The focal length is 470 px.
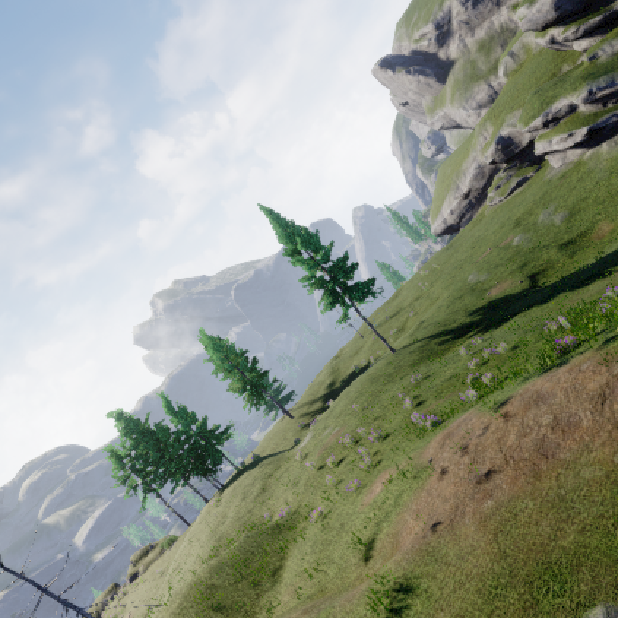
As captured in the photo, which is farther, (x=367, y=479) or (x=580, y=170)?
(x=580, y=170)

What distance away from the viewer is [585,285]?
986 inches

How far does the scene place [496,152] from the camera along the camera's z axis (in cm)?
5144

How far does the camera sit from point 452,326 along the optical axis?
111 ft

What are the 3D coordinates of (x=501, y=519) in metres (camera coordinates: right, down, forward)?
(4.57, 4.96, 11.25)

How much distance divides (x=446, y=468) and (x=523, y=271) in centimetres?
2352

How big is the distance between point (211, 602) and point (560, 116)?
43.9 meters

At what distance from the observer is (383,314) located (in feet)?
180

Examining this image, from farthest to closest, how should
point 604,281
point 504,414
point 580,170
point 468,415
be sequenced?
point 580,170
point 604,281
point 468,415
point 504,414

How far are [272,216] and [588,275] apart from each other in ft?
69.7

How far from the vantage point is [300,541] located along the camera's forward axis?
20.9 m

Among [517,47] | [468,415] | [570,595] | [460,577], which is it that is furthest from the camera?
[517,47]

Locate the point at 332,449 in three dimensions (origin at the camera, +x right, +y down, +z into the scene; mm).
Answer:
(1388, 8233, 27904)

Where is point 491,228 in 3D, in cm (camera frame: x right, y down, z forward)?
(1766, -785, 4504)

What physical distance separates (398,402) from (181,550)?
2184 centimetres

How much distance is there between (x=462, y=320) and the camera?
33.4 meters

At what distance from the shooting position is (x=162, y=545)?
47.6 metres

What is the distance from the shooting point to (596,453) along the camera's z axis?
10.8 m

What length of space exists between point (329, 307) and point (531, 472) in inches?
953

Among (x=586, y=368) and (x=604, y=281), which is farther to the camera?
(x=604, y=281)

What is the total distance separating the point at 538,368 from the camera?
52.0 feet

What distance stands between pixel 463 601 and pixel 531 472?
3.46 m

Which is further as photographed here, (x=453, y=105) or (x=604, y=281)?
(x=453, y=105)
